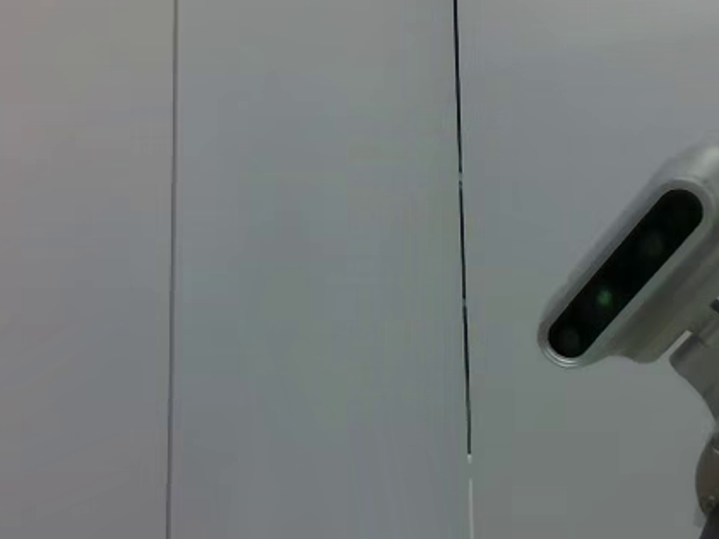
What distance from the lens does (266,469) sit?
26.37 inches

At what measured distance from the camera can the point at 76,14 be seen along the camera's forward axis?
581 mm

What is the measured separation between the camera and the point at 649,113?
85.3 centimetres

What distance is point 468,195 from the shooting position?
91.0cm

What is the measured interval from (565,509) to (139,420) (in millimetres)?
414

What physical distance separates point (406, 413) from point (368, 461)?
0.209 ft

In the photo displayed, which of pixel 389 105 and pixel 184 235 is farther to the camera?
pixel 389 105

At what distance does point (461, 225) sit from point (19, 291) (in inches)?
18.19

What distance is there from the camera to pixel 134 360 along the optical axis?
23.06 inches

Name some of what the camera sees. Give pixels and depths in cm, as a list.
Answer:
- grey panelled wall (146, 298): 59.9 cm

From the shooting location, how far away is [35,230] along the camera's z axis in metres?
0.541

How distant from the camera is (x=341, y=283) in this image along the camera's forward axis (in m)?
0.759

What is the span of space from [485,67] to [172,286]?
0.413 metres

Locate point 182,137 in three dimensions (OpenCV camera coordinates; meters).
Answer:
(-0.108, -0.081, 0.640)

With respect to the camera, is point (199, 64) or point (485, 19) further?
point (485, 19)

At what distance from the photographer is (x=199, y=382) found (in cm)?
62.7

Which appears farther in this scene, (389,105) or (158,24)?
(389,105)

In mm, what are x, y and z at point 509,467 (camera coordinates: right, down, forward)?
(126, 168, 881)
